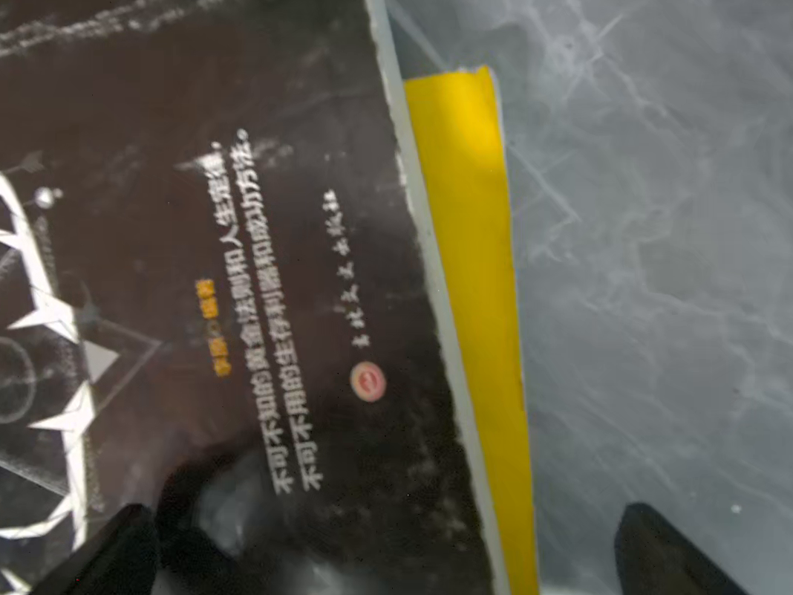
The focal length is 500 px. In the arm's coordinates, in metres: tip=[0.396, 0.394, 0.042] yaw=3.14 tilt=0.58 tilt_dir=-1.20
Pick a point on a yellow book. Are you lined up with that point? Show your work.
Yellow book: at (467, 244)
Spot straight below the gripper: (379, 530)
Error right in the picture ~ 0.017 m
Error up in the picture ~ 0.050 m
Picture right, in the arm's axes = (cos(yaw), sin(yaw)) = (cos(3.14), sin(3.14)) = (-1.000, 0.002)
Picture up, in the arm's axes = (-sin(yaw), cos(yaw)) = (-0.002, -1.000)
Move = error right * picture right + error up * picture up = 0.017 * (-1.000, 0.002) + 0.050 * (-0.002, -1.000) = (-0.017, -0.050) m
Goal = tip + move = (0.396, 0.394) + (-0.017, -0.050) = (0.379, 0.344) m
Distance to move = sqrt((-0.017)**2 + (-0.050)**2) = 0.053 m
Lined up (within 0.02 m)? 0.053 >= 0.02, so no
